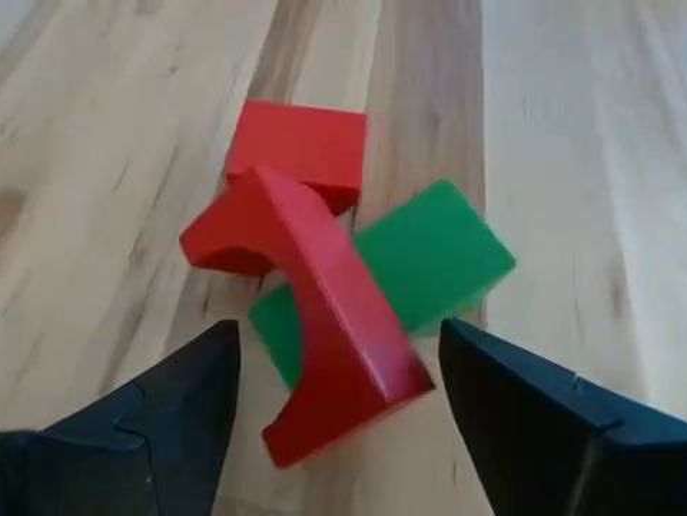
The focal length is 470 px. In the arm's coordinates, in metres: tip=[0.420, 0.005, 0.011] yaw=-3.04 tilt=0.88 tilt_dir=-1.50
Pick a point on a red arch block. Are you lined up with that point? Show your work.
Red arch block: at (315, 323)
Going straight down, the gripper lands at: (347, 338)
Gap right in the picture ~ -0.008 m
Gap up in the picture ~ -0.003 m
Picture right, in the arm's axes = (cos(yaw), sin(yaw)) = (cos(-3.04), sin(-3.04)) = (-0.995, -0.101)
Picture up, in the arm's axes = (-sin(yaw), cos(yaw)) = (0.101, -0.995)
Move = gap right * picture right + gap up * picture up = -0.008 * (-0.995, -0.101) + (-0.003) * (0.101, -0.995) = (0.008, 0.004) m
Target = tip + move = (0.420, 0.005) + (0.008, 0.004) = (0.428, 0.009) m
Distance to move = sqrt(0.008**2 + 0.004**2) = 0.009 m
Lined up (within 0.02 m)? 0.009 < 0.02, so yes
